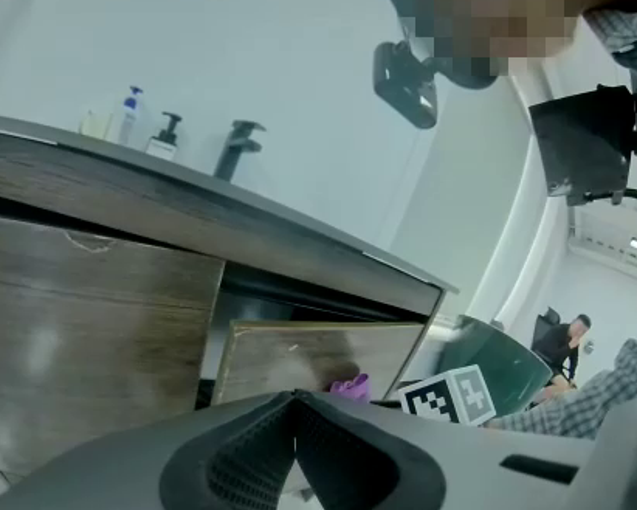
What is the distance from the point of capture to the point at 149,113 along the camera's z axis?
1.534ft

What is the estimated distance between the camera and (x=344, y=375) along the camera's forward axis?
0.318 meters

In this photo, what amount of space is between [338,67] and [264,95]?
0.280 metres

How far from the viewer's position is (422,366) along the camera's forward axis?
1509 mm

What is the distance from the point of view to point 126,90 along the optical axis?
0.410 m

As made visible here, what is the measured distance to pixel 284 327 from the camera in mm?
229

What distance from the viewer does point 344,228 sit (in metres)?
0.852

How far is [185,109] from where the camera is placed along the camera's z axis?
20.05 inches

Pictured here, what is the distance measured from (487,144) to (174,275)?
6.138 feet

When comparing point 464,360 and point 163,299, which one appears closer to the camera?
point 163,299

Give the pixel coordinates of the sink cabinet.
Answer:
[64,327]

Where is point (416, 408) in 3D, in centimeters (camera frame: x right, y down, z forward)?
(11.1, 16.3, 21.9)

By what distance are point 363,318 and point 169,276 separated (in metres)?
0.277

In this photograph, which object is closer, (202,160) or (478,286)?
(202,160)

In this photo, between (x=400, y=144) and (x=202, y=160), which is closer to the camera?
(x=202, y=160)

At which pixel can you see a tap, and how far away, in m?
[237, 151], 0.532 m

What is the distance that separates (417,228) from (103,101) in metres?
1.319

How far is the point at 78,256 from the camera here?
0.469ft

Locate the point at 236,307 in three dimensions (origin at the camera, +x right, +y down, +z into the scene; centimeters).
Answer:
(-9.4, 6.1, 25.4)
